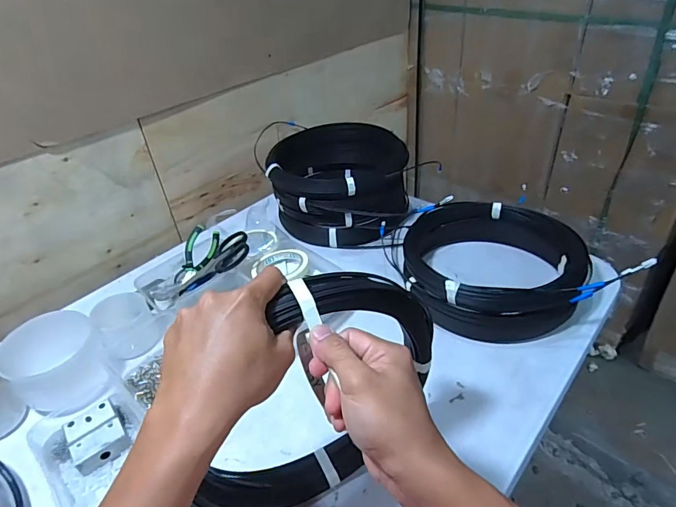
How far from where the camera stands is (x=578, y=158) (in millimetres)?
1234

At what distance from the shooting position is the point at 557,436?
1.245 meters

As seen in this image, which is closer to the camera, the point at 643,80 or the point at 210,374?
the point at 210,374

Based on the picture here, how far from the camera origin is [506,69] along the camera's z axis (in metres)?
1.245

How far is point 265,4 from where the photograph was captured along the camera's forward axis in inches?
38.61

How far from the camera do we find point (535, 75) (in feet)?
3.923

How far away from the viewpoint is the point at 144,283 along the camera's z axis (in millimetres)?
734

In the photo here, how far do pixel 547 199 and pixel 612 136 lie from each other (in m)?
0.255

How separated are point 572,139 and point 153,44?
1.114 metres

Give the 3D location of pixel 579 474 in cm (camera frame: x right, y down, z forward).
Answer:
(64.8, 59.6, 115.6)

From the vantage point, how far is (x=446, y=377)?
59.4cm

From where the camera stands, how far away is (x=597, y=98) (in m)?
1.120

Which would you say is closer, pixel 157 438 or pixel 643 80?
pixel 157 438

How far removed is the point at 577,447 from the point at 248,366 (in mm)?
1267

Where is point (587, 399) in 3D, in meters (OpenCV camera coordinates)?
(0.758, 0.445, 1.307)

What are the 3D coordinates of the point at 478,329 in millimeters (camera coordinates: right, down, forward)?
(209, 113, 636)

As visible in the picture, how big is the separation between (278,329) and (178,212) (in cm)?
79.5

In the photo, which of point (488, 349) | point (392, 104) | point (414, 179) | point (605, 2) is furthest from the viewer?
point (414, 179)

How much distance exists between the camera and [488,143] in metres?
1.402

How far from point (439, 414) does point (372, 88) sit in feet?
3.716

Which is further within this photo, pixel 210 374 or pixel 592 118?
pixel 592 118

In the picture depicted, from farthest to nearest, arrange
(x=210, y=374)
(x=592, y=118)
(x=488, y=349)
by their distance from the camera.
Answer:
1. (x=592, y=118)
2. (x=488, y=349)
3. (x=210, y=374)

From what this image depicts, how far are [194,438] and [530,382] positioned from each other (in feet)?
1.566
